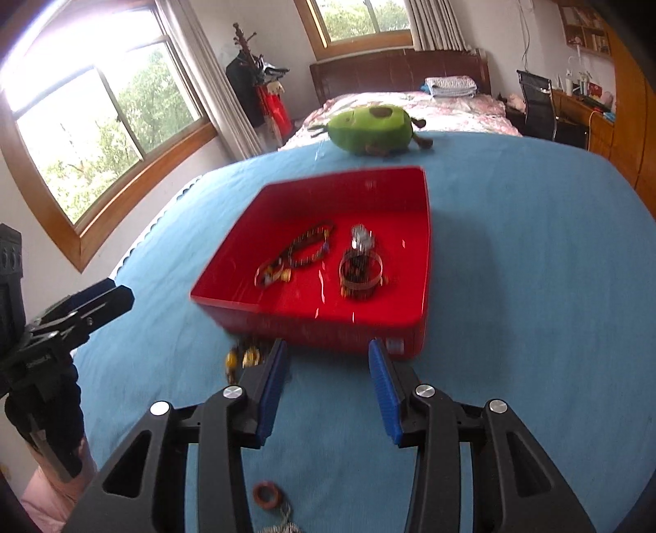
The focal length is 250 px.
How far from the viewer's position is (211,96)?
138.8cm

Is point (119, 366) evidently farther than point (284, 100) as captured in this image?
No

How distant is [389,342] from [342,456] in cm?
10.9

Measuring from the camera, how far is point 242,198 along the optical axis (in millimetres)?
542

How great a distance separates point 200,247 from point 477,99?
233.3cm

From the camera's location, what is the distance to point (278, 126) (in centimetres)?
199.9

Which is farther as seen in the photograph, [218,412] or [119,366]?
[119,366]

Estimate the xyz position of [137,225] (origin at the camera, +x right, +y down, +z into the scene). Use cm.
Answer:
(-116.6, -33.4, 118.9)

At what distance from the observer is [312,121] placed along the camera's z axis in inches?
76.89

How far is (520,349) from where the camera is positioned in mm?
181

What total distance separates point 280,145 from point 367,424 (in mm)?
2461

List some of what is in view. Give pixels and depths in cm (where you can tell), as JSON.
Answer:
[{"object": "watch", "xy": [362, 240], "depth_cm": 30.9}, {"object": "tray", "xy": [424, 246]}, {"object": "loose bracelet", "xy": [242, 359]}]

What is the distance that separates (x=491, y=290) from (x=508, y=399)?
11.6 cm

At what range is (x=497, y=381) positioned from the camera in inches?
6.80

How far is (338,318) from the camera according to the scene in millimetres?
187

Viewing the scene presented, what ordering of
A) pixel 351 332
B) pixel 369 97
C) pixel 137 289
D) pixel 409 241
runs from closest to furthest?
pixel 351 332
pixel 409 241
pixel 137 289
pixel 369 97

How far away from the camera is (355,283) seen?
27.6cm

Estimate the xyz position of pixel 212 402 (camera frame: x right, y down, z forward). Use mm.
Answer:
(-38, 40, 70)
